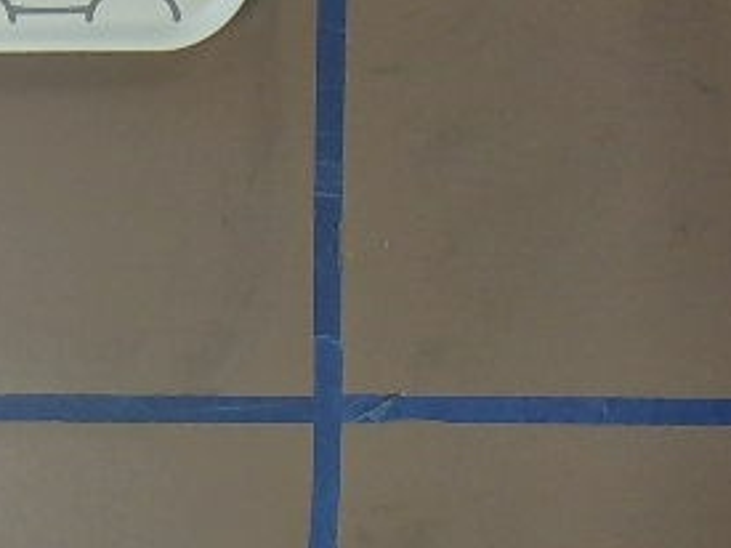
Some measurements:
Looking through the camera, the point at (19, 211) is about 0.424 m away.
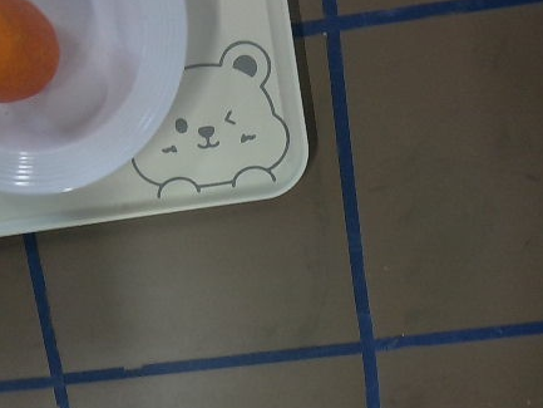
Looking through the camera, the point at (482, 48) is about 0.405 m away.
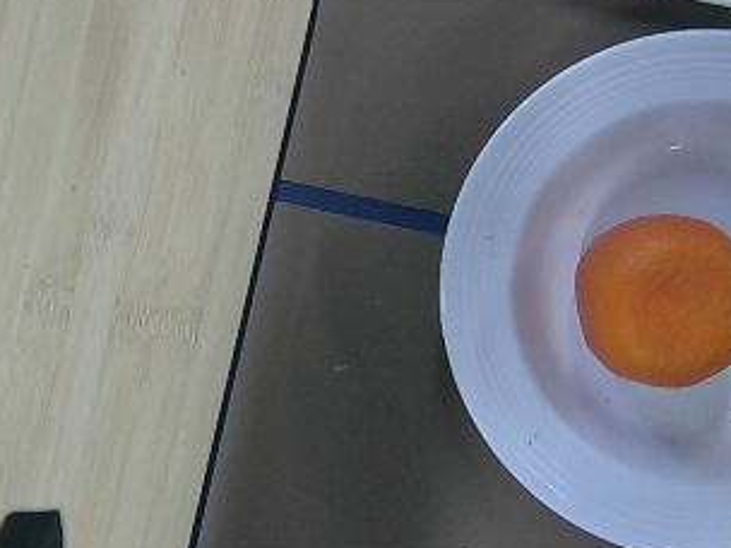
Looking through the camera, the point at (287, 323) is about 0.510 m away.
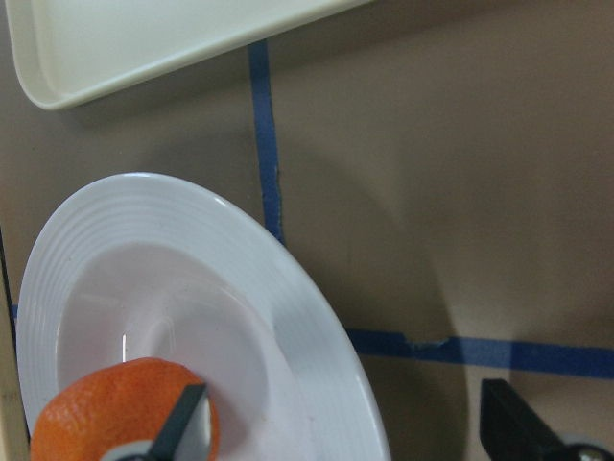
Looking through the camera, the point at (253, 103) is about 0.193 m away.
